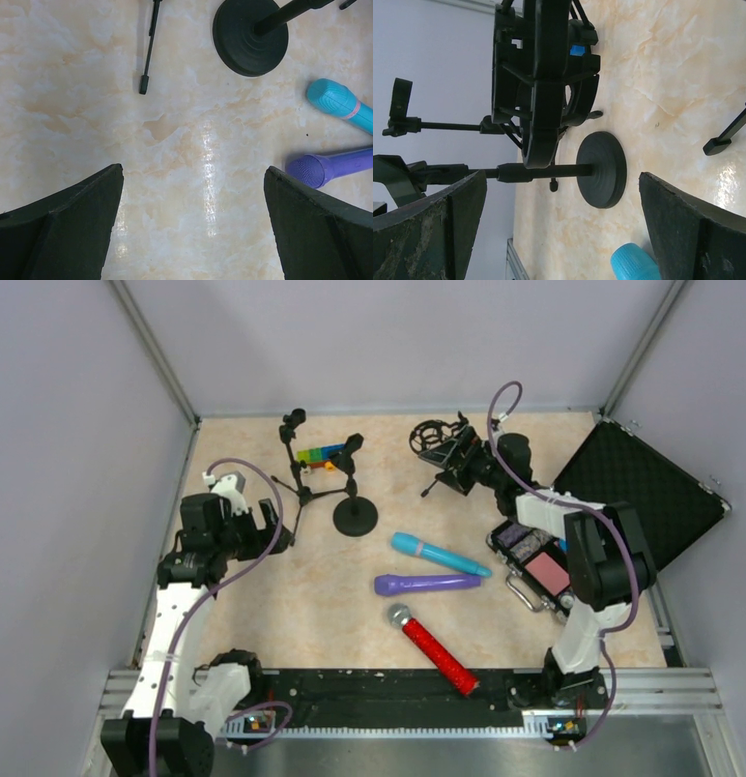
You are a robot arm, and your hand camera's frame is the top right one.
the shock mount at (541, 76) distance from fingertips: 3 inches
